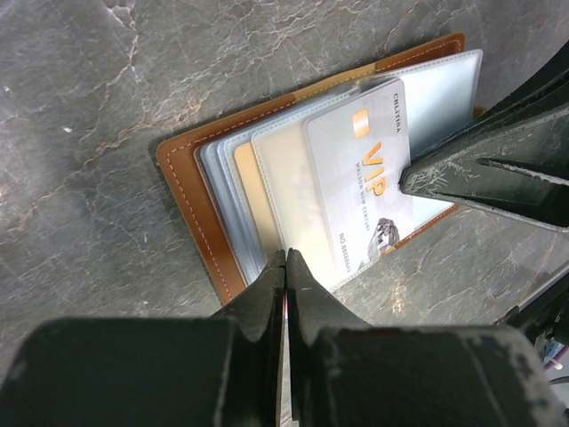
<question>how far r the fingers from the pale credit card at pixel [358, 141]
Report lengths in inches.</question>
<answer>2.4 in.</answer>
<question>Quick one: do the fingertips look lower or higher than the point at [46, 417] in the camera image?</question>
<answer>Higher.</answer>
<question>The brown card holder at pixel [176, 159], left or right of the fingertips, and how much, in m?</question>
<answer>Left 0.038 m.</answer>
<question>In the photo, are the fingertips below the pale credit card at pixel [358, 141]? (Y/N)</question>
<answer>Y.</answer>
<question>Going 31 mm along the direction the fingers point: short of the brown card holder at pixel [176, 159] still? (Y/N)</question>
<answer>N.</answer>
